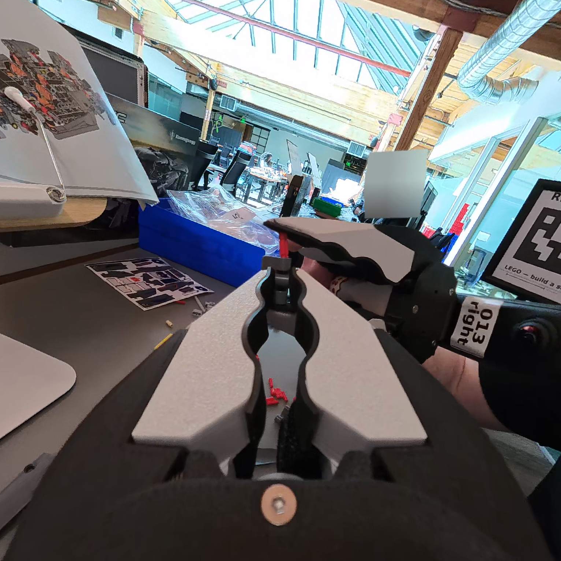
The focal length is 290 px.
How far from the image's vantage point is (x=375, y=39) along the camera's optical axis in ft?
15.897

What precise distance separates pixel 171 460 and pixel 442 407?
6.1 cm

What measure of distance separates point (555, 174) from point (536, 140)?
1.570 ft

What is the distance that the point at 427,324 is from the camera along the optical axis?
0.206 metres

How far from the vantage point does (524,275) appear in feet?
2.792

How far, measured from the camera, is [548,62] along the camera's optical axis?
3357 mm

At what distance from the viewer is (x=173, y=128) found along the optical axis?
65.5cm

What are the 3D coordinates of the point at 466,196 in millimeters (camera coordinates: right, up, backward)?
(2865, 1265, -4635)

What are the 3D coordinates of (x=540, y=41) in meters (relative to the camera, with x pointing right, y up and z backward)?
(2.717, 2.475, -3.266)

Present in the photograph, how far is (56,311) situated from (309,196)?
3128 millimetres

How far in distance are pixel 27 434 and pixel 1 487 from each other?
42mm

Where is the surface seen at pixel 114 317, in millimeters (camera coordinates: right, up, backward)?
(-223, -53, -395)

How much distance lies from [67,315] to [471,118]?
256.16 inches

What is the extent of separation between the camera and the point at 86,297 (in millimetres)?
415

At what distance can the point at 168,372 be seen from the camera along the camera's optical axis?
7.7 cm

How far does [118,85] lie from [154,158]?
1.045 ft

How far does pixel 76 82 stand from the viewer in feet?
1.016

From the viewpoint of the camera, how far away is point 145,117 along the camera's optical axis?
586mm
